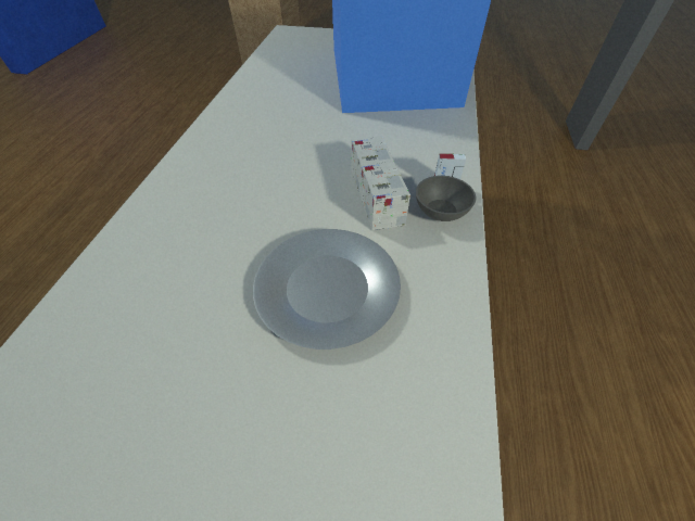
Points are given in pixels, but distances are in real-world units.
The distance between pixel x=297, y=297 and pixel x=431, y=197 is 10.7 inches.
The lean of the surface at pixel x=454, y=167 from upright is 0°.
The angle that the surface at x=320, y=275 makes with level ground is 0°.
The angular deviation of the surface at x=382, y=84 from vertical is 0°.
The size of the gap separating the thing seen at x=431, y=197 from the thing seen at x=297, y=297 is 3.5 inches.
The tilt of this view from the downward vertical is 39°.
